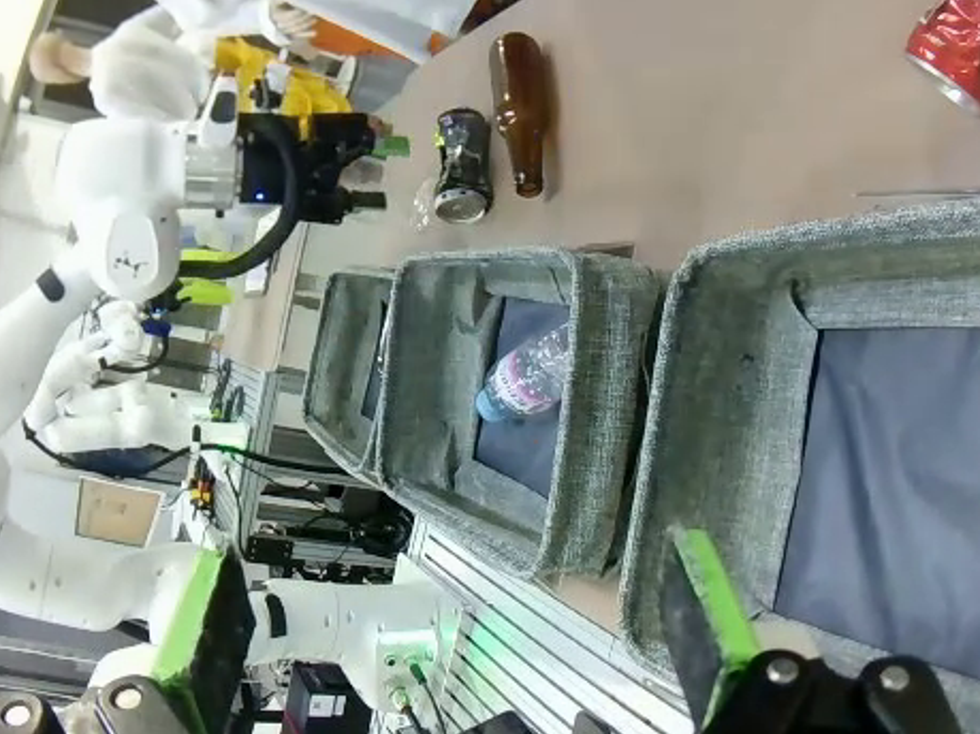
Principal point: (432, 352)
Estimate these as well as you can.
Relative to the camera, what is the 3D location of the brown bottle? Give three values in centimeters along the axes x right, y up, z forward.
(8.2, 29.5, 74.0)
